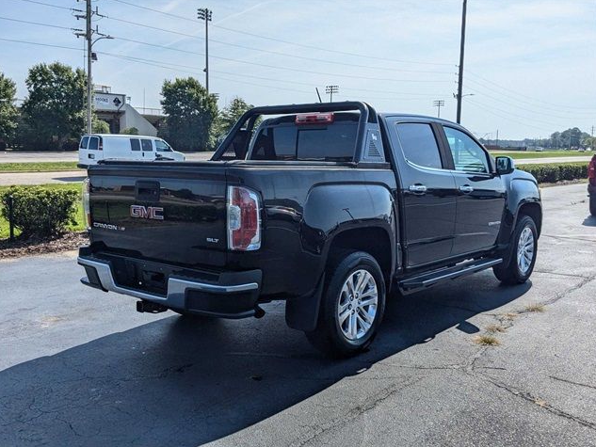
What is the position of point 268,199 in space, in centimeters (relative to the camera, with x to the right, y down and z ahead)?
(-19, -15, 374)

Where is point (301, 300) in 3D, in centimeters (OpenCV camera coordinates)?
(3, 57, 420)

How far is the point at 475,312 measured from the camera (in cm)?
587

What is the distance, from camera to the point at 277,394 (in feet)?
12.8

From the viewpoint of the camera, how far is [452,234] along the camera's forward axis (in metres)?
5.74

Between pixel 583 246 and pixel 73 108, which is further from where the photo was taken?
pixel 73 108

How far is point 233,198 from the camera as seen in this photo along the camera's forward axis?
3.64 meters

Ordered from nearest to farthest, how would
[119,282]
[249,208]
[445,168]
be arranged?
[249,208] → [119,282] → [445,168]

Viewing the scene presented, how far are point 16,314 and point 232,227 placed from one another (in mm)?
3127

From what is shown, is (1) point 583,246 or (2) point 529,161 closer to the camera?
(1) point 583,246

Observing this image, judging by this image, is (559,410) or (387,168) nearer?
(559,410)

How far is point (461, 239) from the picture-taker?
5.93 m

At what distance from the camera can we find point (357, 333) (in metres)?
4.62

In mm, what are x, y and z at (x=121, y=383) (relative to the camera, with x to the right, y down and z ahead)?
(-1248, 1135, 4041)

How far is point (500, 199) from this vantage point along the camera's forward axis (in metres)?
6.56

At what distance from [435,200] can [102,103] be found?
67.4m

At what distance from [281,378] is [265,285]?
806 millimetres

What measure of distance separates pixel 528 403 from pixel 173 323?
3197 mm

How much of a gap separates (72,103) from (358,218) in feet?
177

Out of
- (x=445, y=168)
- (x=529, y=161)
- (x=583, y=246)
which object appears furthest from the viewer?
(x=529, y=161)

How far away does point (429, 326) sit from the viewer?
5437 millimetres

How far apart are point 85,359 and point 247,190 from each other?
2.04 meters

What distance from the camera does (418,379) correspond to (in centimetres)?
414
